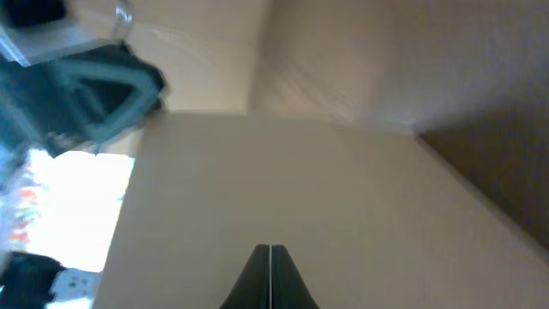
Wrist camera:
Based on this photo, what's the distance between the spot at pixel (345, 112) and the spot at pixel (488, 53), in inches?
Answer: I'd say 7.1in.
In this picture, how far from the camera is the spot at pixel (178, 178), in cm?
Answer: It's roughly 15.1cm from the lens.
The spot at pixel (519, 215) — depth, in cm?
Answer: Maybe 17.4cm.
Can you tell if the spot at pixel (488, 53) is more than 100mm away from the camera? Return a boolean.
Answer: true
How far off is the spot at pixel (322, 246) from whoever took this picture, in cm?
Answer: Somewhere near 13.3cm.
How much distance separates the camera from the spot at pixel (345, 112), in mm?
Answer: Maybe 369mm.
